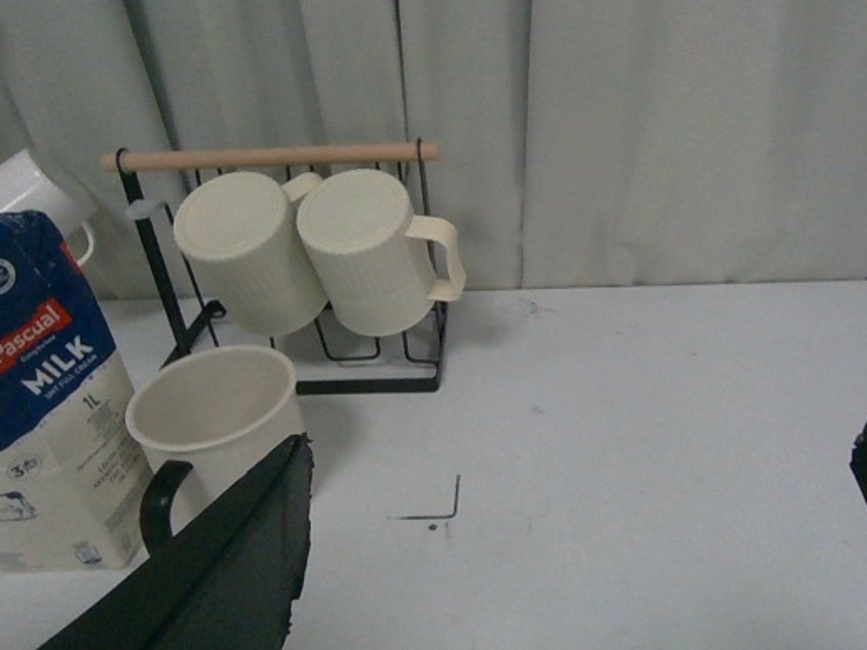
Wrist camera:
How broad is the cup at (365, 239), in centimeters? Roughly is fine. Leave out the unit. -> 9
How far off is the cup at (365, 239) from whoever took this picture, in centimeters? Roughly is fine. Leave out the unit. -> 42
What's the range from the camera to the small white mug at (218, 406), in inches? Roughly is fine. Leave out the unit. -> 17
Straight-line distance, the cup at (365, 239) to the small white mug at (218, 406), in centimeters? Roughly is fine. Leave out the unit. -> 15
